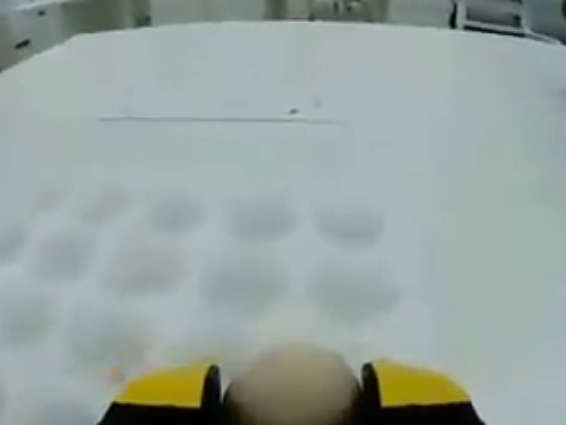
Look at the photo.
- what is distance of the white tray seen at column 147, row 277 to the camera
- 0.214 m
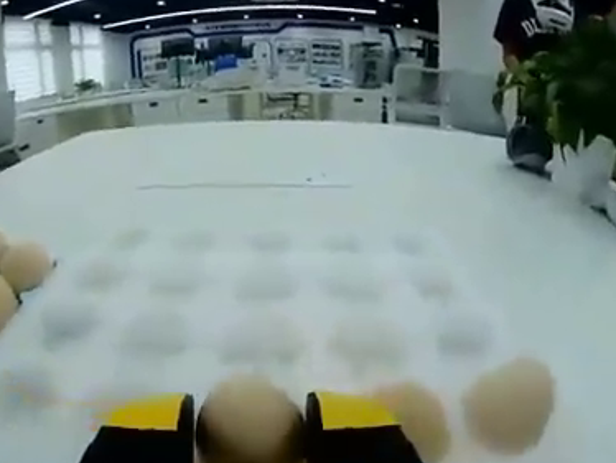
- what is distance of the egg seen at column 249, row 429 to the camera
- 0.088 m
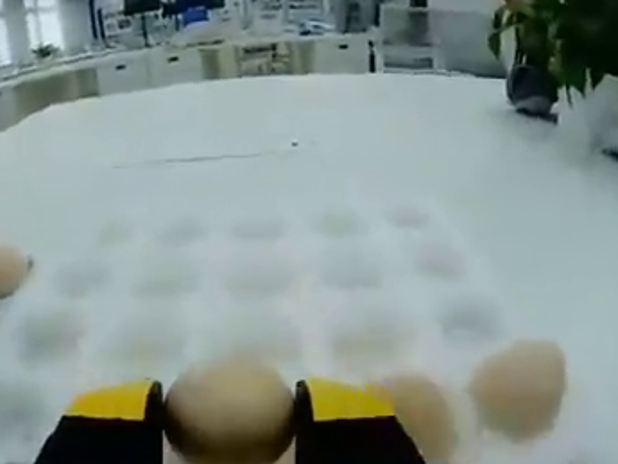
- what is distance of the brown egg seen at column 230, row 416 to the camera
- 0.089 m
